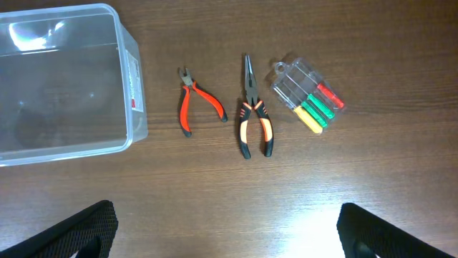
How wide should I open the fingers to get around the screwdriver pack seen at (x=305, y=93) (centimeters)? I'd say 7.6 cm.
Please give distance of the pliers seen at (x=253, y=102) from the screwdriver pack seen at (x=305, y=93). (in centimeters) About 8.9 cm.
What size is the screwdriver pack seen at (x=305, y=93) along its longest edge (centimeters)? I'd put the screwdriver pack seen at (x=305, y=93) at 13.3 cm.
